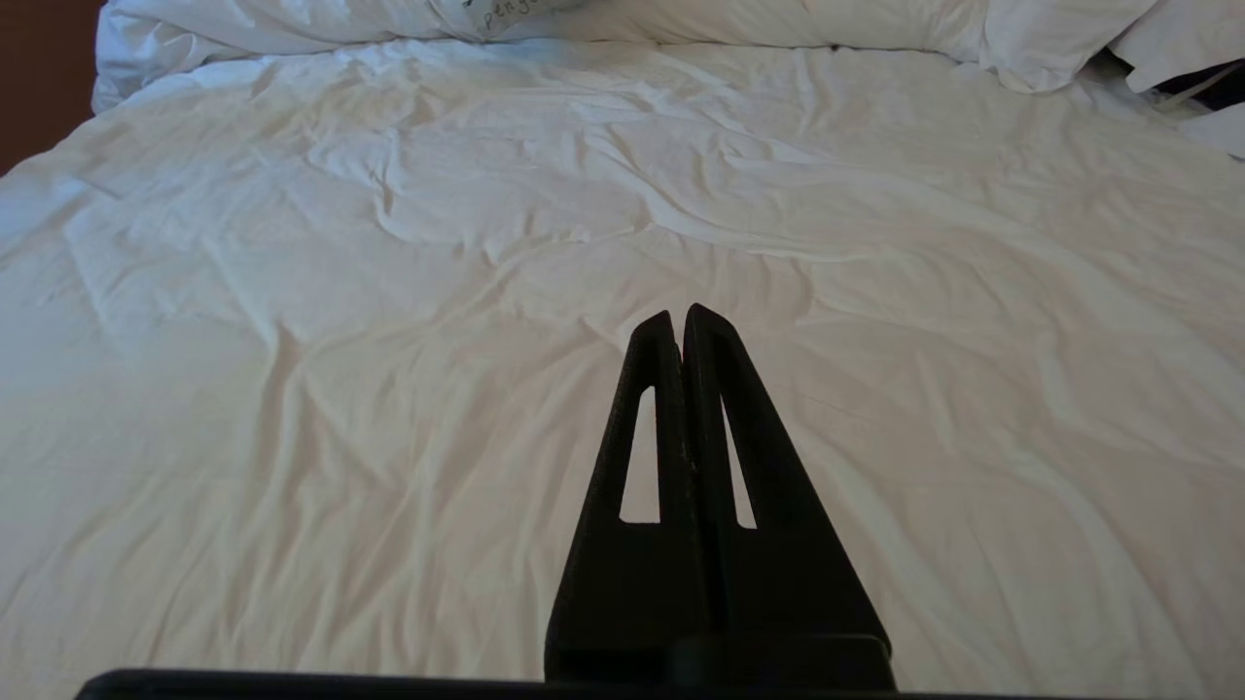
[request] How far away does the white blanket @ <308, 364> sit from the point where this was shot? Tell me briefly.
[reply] That's 0.517 metres.
